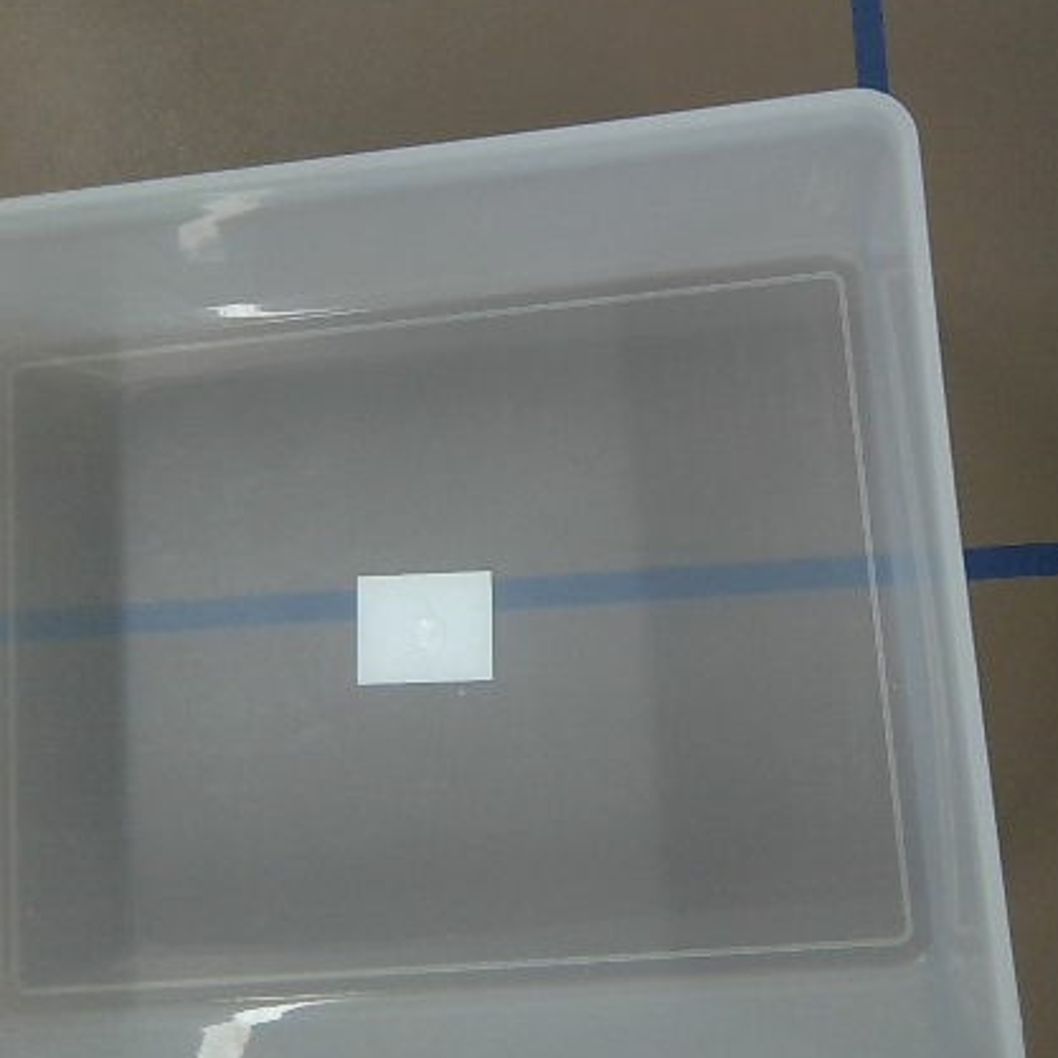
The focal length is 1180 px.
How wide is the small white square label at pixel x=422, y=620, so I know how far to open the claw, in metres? About 0.044 metres across.
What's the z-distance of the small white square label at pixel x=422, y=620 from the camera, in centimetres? Its depth is about 38.5 centimetres.
